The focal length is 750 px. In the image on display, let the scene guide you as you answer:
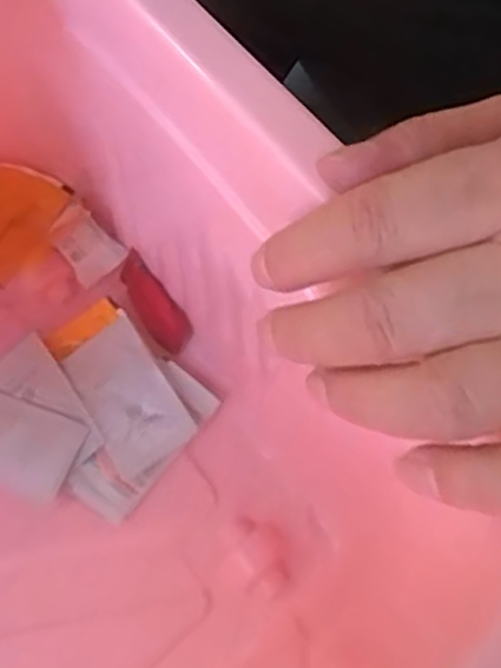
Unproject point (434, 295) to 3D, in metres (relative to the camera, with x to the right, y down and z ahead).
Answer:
(0.041, -0.009, 0.165)

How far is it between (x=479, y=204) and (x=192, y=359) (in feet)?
1.098

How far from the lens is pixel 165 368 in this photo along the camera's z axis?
18.46 inches

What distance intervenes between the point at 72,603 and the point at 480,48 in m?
0.363

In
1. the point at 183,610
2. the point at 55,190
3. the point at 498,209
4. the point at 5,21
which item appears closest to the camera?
the point at 498,209

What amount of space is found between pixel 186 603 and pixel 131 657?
0.121ft

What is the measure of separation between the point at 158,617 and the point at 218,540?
48mm

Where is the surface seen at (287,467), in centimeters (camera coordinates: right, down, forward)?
(2.3, 7.6, 46.1)

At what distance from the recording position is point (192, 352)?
1.574 feet

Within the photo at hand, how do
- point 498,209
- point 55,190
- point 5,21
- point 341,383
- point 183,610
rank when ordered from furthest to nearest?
point 55,190 > point 183,610 > point 5,21 > point 341,383 > point 498,209

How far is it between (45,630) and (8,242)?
225 mm

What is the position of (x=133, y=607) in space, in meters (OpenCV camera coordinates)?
(-0.061, 0.144, 0.445)

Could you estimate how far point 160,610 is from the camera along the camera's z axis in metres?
0.443

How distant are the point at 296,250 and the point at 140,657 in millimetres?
319

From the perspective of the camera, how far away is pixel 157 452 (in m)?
0.448

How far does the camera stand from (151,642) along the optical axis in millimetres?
439

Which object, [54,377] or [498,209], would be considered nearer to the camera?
[498,209]

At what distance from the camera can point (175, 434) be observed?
45.2 cm

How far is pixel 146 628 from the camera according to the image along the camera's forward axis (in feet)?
1.448

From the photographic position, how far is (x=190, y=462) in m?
0.467

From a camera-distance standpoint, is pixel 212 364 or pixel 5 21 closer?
pixel 5 21

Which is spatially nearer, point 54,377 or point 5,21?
point 5,21

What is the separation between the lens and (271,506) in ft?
1.493
